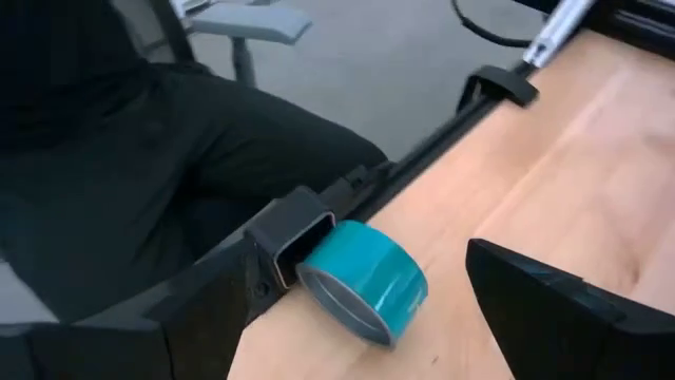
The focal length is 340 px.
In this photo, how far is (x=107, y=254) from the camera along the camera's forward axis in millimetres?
475

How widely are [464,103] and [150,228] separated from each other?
1.534ft

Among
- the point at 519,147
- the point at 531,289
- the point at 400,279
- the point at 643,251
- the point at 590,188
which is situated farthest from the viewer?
the point at 519,147

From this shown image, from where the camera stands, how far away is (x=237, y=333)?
9.0 centimetres

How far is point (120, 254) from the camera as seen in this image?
0.482 meters

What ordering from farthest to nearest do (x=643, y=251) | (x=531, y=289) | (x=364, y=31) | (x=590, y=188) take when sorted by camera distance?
(x=364, y=31), (x=590, y=188), (x=643, y=251), (x=531, y=289)

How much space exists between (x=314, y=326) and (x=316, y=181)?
1.203ft

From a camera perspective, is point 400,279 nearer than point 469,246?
No

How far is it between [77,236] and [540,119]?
1.911ft

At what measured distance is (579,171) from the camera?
272 millimetres

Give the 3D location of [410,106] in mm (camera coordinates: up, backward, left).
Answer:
(356, -1421, -314)

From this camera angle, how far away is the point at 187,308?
6.5 cm

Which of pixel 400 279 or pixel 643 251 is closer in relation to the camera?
pixel 400 279

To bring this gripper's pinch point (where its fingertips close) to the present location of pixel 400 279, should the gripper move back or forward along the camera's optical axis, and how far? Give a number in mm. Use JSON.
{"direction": "forward", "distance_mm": 58}

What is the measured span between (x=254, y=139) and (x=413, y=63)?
4.120 ft

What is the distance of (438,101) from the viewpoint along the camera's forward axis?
143.0 centimetres

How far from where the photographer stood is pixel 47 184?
0.483m

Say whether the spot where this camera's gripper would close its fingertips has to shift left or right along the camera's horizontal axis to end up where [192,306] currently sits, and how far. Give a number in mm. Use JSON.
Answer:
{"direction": "left", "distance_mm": 39}

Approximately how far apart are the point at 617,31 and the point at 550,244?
0.309m

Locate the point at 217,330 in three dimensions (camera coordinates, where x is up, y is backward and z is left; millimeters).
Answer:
(-32, -79, 27)

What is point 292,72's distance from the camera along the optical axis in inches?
62.17

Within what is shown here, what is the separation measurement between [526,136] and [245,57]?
620mm

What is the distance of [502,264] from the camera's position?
0.285ft

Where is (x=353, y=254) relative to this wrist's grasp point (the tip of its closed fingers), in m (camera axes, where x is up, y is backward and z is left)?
(-0.013, -0.061, 0.001)

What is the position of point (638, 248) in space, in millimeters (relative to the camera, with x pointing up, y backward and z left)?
(-39, -232, -208)

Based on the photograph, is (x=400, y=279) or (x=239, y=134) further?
(x=239, y=134)

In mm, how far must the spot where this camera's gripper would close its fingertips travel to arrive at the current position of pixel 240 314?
42
